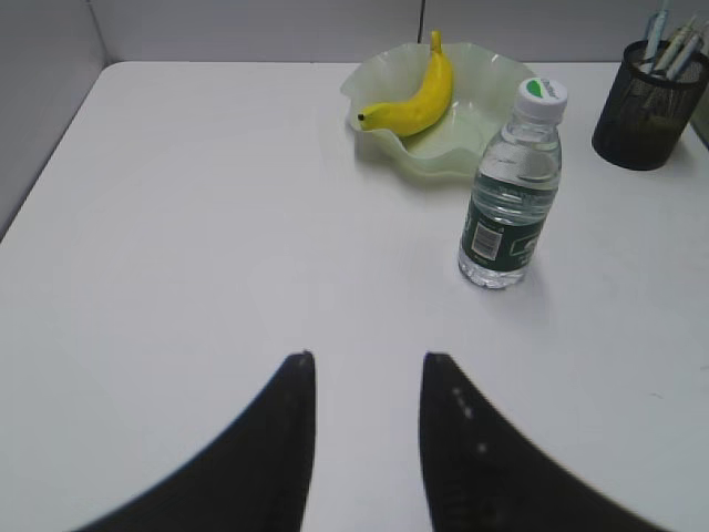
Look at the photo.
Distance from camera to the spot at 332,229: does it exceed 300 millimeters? Yes
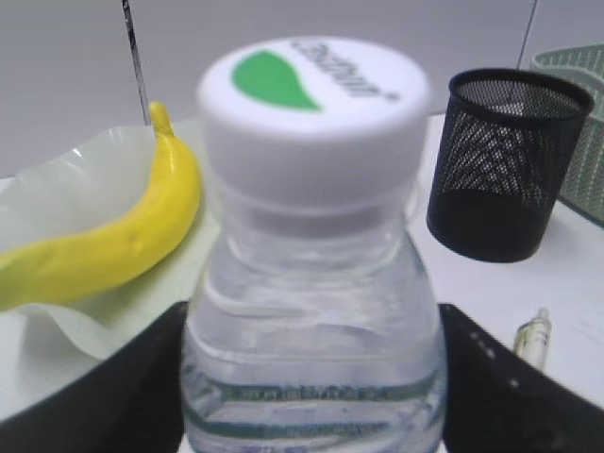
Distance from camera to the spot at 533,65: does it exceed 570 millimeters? No
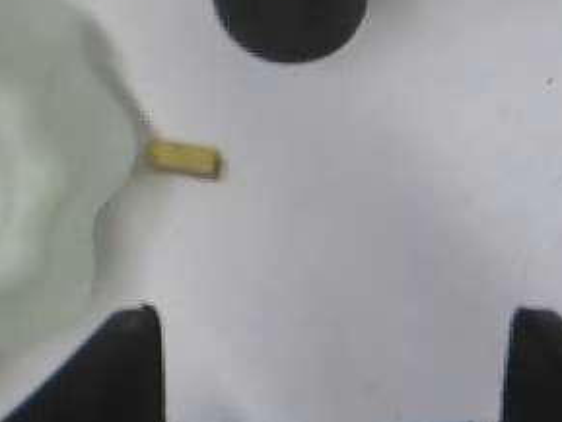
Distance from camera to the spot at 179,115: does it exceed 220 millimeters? Yes
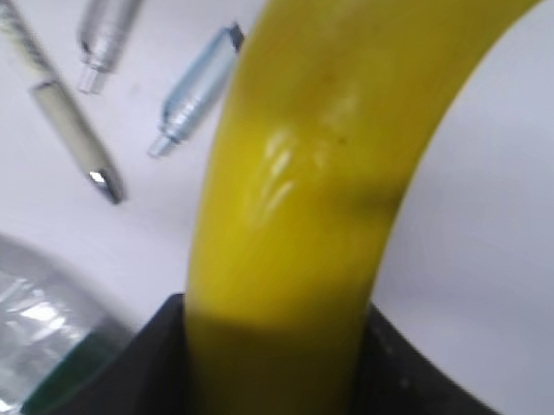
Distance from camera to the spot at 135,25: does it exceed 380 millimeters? No
